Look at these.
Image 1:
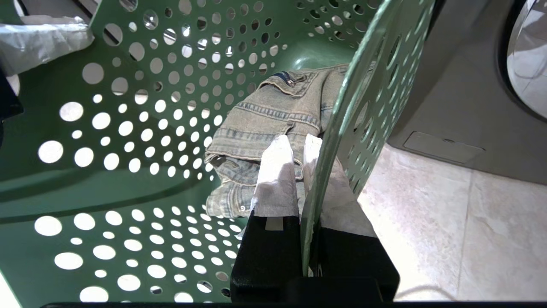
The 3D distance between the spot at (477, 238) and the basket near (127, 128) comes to 855 mm.
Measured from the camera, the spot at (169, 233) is 281 mm away.
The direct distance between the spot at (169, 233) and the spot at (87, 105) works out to 143 mm.
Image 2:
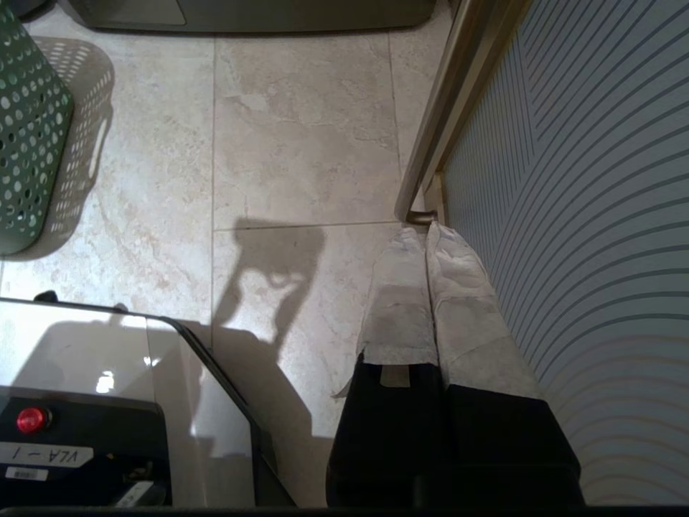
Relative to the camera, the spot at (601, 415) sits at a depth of 307 mm.
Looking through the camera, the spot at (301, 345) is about 783 mm away.
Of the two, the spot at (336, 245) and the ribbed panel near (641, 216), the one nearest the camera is the ribbed panel near (641, 216).
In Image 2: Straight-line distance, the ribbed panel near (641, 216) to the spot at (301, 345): 610 mm.
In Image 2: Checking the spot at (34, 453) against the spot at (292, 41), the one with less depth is the spot at (34, 453).
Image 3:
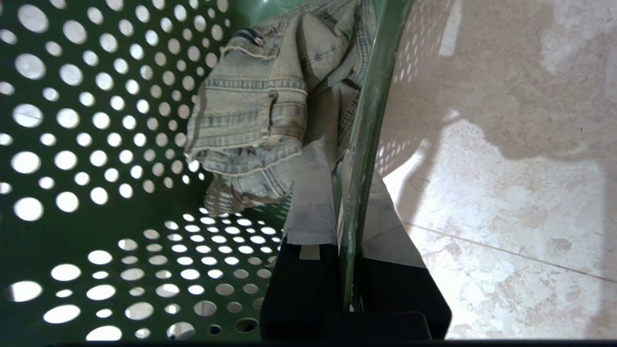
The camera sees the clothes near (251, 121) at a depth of 338 mm.
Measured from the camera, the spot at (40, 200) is 227 mm away.
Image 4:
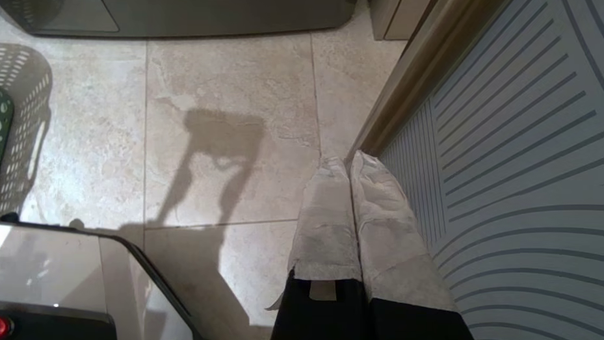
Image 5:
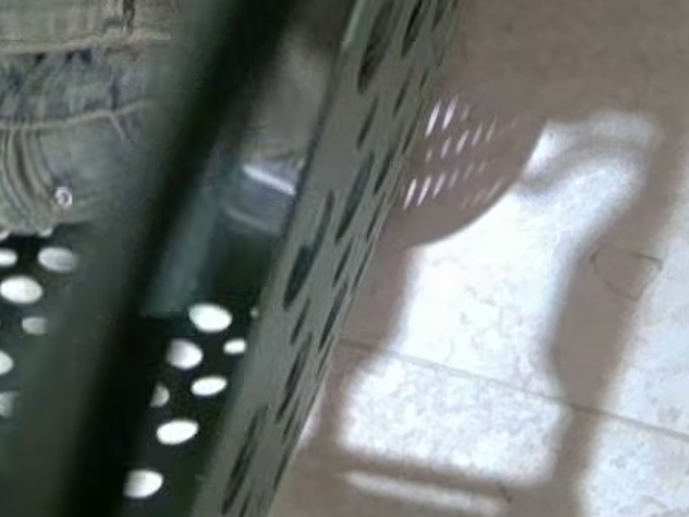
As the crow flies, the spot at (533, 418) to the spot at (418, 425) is 54 mm.
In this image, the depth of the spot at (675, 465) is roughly 448 mm.
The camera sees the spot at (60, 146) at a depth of 378 mm.
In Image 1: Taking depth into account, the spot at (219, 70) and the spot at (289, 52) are 137 mm apart.
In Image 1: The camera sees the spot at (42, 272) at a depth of 180 mm.
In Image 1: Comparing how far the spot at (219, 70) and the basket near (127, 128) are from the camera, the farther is the spot at (219, 70).
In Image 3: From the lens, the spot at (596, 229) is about 406 mm away.
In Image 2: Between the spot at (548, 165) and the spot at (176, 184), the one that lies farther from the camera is the spot at (176, 184).
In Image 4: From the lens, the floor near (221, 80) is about 865 mm away.
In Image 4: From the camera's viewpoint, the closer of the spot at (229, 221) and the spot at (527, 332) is the spot at (527, 332).
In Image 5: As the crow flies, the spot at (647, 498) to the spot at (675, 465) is 21 mm.
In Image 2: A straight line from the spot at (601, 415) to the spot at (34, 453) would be 555 mm long.
